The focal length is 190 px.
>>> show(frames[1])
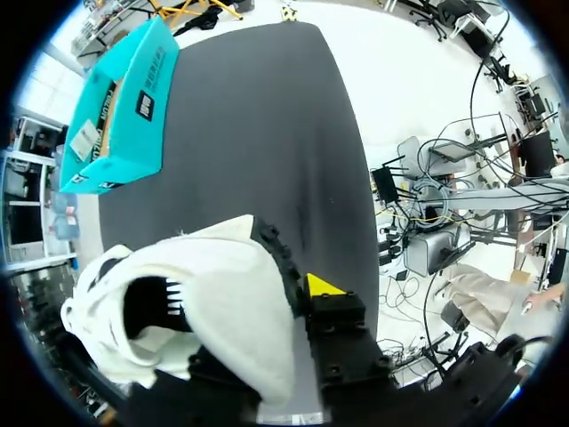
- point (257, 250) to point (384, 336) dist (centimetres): 161.7
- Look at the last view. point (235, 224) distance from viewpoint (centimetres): 12.7
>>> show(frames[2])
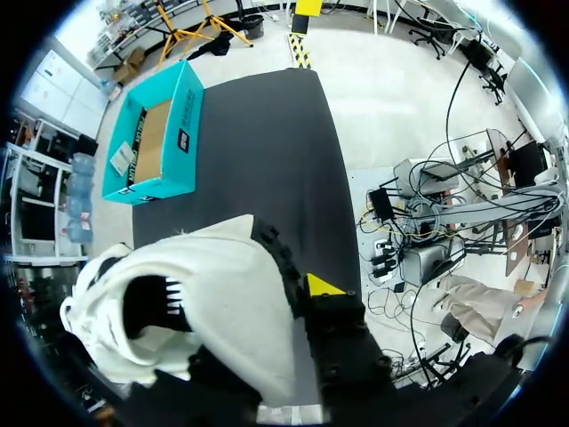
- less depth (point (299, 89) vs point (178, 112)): point (178, 112)
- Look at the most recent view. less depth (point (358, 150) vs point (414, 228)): point (414, 228)
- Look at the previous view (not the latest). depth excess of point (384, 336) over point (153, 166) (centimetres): 79.9
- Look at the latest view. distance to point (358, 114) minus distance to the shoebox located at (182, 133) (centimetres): 87.8
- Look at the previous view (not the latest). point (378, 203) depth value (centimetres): 96.9
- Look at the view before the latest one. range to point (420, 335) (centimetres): 107.0
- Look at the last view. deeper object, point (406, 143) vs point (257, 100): point (406, 143)
